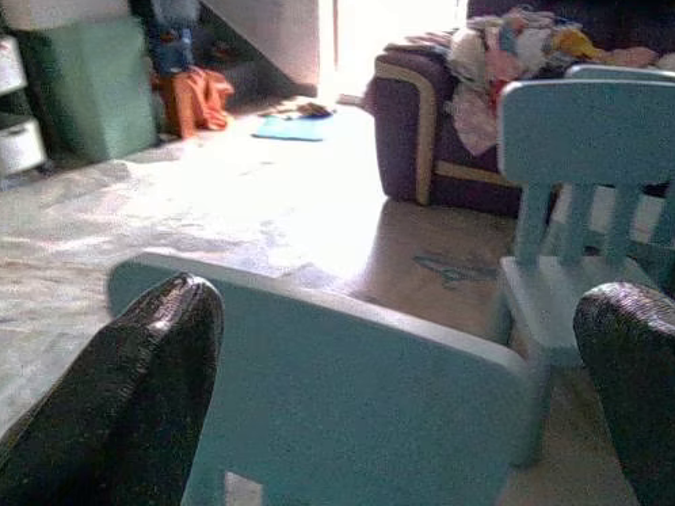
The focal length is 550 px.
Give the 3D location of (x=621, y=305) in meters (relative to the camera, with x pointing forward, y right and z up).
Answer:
(0.088, 0.046, -0.009)

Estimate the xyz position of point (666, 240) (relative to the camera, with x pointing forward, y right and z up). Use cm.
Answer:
(120.0, 72.9, 2.7)

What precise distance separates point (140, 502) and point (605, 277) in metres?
1.183

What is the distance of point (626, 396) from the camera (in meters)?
0.085

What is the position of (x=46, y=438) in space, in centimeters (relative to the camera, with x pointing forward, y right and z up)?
(6.1, -3.2, -2.0)

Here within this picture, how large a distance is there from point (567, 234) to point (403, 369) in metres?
0.848

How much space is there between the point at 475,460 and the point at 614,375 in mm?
340

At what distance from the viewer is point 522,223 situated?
1.112 m

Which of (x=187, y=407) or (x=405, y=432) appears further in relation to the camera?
(x=405, y=432)

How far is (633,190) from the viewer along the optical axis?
3.566ft

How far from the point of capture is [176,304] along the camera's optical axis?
8.7 cm

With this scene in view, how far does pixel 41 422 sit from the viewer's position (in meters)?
0.063

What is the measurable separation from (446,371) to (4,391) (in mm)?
1237

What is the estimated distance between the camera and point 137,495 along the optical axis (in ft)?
0.217

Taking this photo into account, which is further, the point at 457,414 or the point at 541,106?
the point at 541,106

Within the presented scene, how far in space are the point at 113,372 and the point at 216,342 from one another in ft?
0.105

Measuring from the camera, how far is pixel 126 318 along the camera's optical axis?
3.24 inches

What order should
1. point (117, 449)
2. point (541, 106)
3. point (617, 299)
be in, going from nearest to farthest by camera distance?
point (117, 449), point (617, 299), point (541, 106)

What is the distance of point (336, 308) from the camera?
41.3 cm

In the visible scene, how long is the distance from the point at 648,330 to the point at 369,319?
0.328m

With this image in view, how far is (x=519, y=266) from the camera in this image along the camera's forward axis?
1146 millimetres

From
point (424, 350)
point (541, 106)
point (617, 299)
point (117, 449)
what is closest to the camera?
point (117, 449)

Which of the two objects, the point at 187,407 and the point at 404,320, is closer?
the point at 187,407
